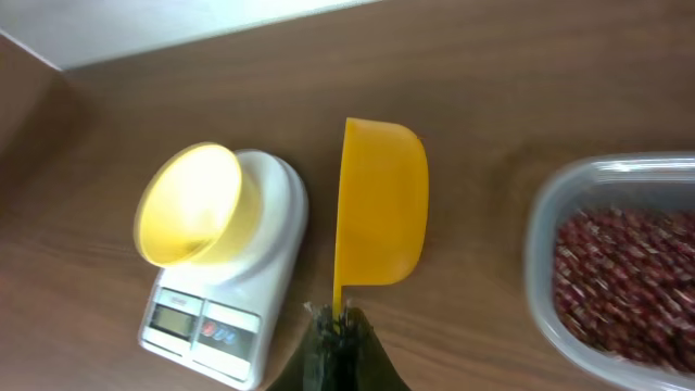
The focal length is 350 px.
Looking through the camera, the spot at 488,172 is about 12.0 inches away.
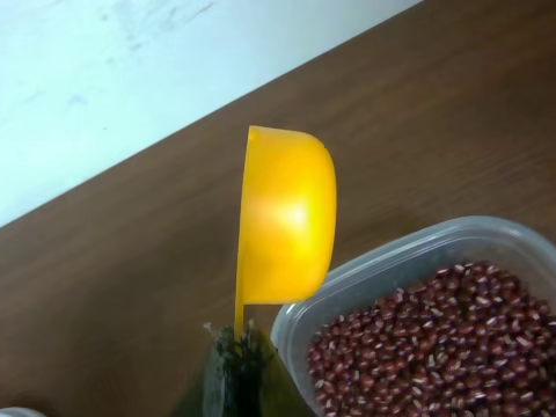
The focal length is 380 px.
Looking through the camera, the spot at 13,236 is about 18.5 inches away.
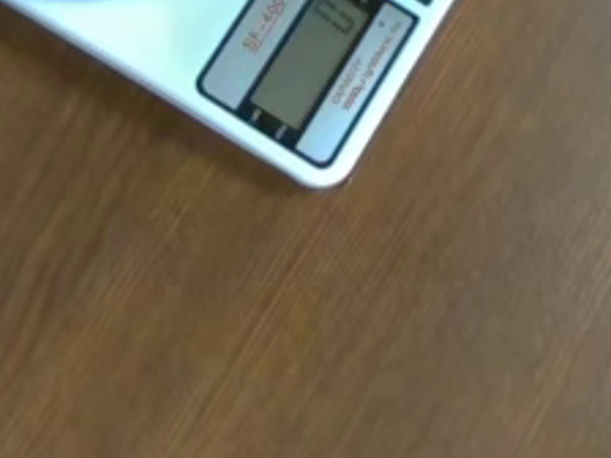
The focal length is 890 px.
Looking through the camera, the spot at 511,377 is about 12.7 inches away.
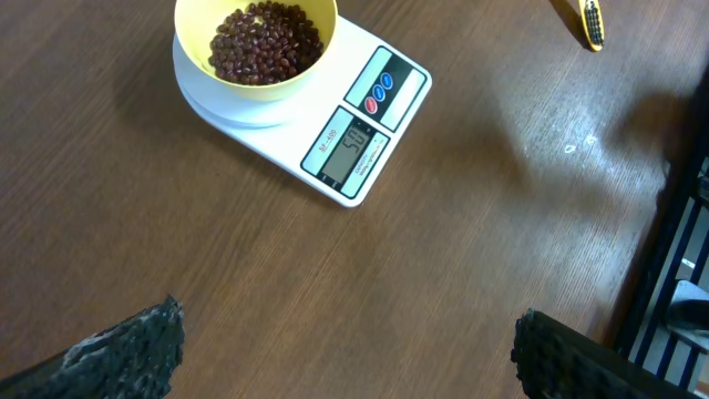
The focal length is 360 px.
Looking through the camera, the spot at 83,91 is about 13.1 inches away.
